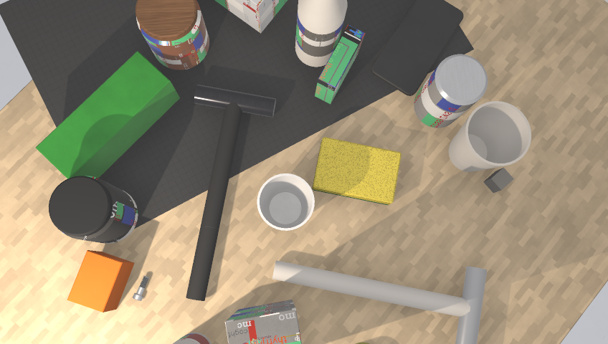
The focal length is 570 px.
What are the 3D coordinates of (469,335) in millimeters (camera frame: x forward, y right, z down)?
(746, 215, 212)

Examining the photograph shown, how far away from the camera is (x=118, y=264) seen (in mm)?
709

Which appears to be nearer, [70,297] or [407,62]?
[70,297]

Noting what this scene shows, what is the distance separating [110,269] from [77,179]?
12.3 cm

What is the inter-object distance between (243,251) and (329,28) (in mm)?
315

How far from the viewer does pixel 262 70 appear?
823 millimetres

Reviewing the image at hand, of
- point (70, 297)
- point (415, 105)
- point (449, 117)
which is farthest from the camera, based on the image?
point (415, 105)

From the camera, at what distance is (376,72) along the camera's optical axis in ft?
2.694

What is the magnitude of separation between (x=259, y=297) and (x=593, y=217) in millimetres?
479

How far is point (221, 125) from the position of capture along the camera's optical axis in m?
0.788

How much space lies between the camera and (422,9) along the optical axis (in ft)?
2.758

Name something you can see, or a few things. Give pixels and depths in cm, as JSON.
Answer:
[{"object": "box", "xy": [339, 64], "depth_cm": 74.9}, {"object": "cup", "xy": [285, 201], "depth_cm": 78.9}, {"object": "hammer", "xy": [220, 174], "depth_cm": 77.0}, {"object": "block", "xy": [498, 180], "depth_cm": 77.9}]

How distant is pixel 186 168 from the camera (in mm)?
795

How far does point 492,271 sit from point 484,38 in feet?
1.114

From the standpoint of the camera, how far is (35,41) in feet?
2.679

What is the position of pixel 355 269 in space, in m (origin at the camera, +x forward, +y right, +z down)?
(0.781, 0.070, 0.133)

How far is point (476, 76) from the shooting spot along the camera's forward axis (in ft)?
2.317

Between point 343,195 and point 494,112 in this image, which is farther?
point 343,195
